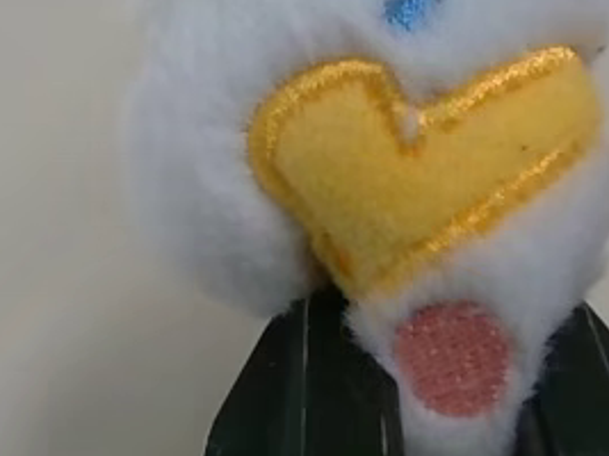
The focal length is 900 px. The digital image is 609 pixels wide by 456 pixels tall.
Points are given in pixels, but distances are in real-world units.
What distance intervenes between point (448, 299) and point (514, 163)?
0.013 meters

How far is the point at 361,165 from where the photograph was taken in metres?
0.073

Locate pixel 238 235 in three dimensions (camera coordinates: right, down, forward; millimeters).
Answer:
(-6, 1, 77)

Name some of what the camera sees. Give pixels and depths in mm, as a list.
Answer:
- small white plush duck (372, 133): 73 mm

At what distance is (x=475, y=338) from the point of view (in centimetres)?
7.0

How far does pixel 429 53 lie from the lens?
0.074 metres

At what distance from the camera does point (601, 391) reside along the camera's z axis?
0.231ft

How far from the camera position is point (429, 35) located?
0.242 feet

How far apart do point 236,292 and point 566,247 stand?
0.030 m

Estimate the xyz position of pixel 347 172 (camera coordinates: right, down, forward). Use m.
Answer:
(0.003, -0.004, 0.073)

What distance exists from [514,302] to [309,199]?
1.9 cm

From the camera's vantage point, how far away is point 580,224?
0.074 m

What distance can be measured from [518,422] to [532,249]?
14 millimetres

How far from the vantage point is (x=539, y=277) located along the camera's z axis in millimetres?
72

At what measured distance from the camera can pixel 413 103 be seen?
74 millimetres
